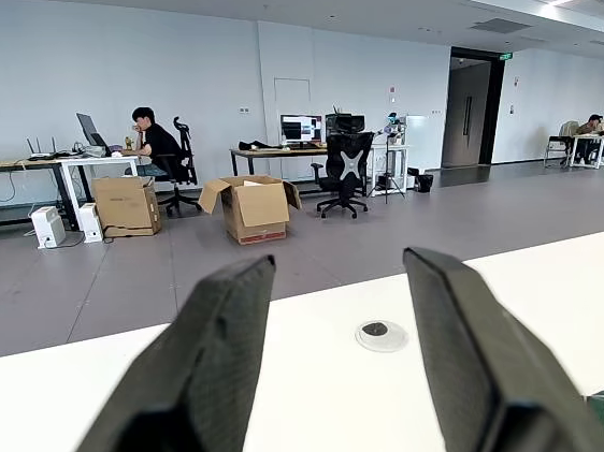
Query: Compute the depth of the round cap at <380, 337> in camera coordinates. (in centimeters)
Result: 38.9 cm.
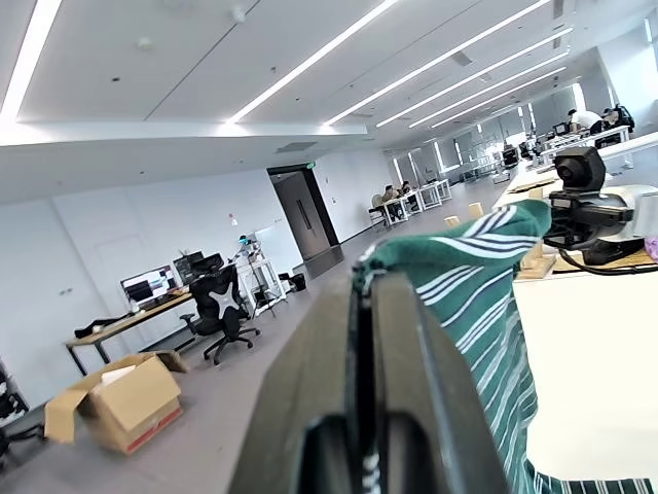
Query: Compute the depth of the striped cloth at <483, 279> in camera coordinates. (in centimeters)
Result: 13.5 cm.
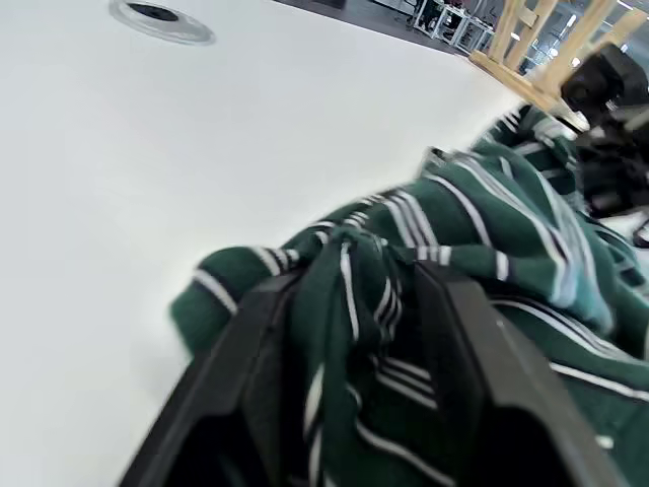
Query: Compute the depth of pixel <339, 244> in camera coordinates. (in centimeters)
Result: 9.0 cm.
